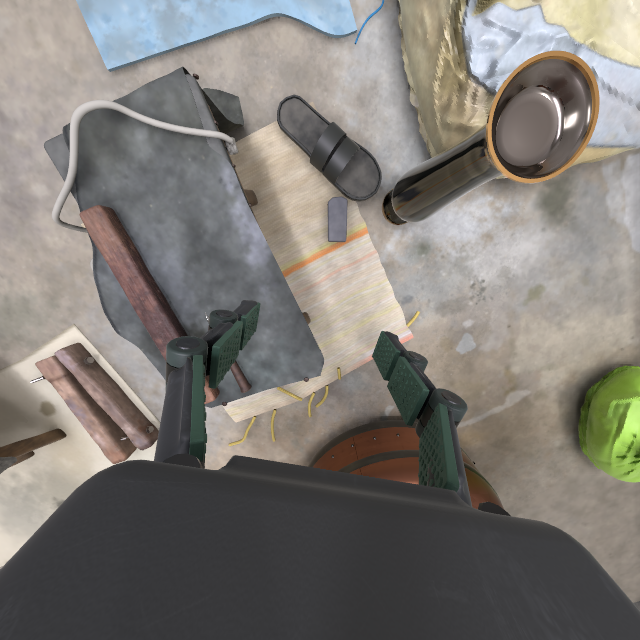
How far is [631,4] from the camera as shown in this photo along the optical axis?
318 mm

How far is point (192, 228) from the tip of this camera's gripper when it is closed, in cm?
23.2

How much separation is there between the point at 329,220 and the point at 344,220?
0.032 meters

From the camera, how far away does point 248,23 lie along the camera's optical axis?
0.423 metres

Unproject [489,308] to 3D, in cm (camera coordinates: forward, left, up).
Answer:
(58.3, -42.6, 2.9)

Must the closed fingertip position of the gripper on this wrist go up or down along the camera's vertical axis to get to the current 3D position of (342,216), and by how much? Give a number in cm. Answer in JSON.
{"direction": "up", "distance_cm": 23.5}

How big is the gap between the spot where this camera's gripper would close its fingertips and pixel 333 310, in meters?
0.404

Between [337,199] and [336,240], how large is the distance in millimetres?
82

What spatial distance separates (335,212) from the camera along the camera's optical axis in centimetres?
49.4

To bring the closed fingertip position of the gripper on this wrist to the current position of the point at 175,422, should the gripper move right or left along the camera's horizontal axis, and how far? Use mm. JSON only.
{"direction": "left", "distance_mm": 44}

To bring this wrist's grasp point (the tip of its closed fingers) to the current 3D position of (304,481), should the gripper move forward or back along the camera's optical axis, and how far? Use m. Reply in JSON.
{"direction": "back", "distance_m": 0.124}

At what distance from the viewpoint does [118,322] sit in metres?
0.314

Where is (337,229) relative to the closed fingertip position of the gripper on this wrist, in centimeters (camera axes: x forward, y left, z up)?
(33.3, -3.9, 21.0)

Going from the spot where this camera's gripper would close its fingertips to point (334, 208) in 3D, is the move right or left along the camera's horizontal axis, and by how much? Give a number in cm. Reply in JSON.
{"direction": "right", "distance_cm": 3.1}

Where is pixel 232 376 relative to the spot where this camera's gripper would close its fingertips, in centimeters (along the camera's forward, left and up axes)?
(16.9, 12.7, -6.9)

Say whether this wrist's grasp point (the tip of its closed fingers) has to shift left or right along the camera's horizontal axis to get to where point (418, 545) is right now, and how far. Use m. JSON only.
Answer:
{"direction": "right", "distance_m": 0.016}

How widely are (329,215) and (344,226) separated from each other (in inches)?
1.55

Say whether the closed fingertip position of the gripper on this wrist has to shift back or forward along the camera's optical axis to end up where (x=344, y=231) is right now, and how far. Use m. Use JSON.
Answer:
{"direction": "forward", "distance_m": 0.334}

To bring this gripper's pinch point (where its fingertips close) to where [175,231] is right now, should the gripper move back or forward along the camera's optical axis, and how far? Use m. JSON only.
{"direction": "forward", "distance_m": 0.116}

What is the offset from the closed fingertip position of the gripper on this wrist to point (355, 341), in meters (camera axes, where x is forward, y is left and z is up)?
(0.423, -0.091, -0.041)
